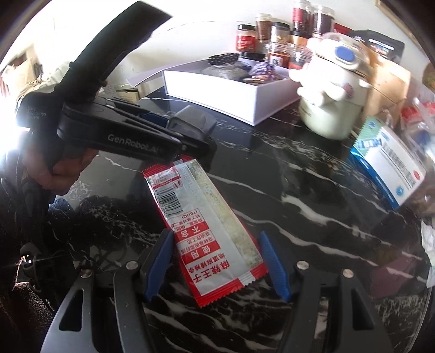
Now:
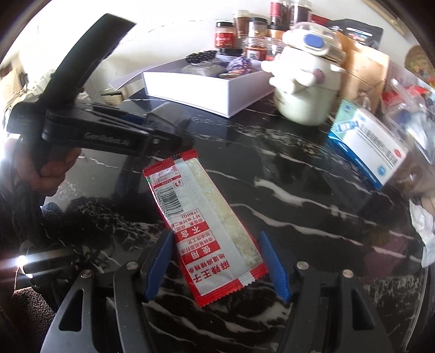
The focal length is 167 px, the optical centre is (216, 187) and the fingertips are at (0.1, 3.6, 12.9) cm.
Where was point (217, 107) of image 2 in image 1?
[242, 114]
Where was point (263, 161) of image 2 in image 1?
[282, 172]
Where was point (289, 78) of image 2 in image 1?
[318, 91]
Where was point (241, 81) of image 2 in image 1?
[268, 89]
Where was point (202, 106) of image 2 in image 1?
[226, 111]
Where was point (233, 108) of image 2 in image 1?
[259, 116]
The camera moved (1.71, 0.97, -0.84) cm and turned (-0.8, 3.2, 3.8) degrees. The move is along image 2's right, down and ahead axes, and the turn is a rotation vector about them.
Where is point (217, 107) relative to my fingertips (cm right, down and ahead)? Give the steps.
Match in image 1: (242, 114)
Lens distortion: too large to triangulate
Depth by eye ≈ 24.2 cm
Right of the camera ≈ 0.2 cm
Down from the camera ≈ -12.6 cm
Offset = (right, down, depth) - fingertips = (0.2, -12.6, 24.2) - (0.1, 3.6, 12.9) = (0.1, -16.2, 11.3) cm
Between the fingers? no
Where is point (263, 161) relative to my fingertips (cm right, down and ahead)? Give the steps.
Match in image 1: (282, 172)
Lens distortion: too large to triangulate
Depth by eye ≈ 18.9 cm
Right of the camera ≈ 5.5 cm
Down from the camera ≈ -3.0 cm
Offset = (right, down, depth) - fingertips = (5.5, -3.0, 18.9) - (0.1, 3.6, 12.9) = (5.4, -6.6, 6.0) cm
Between the fingers? no
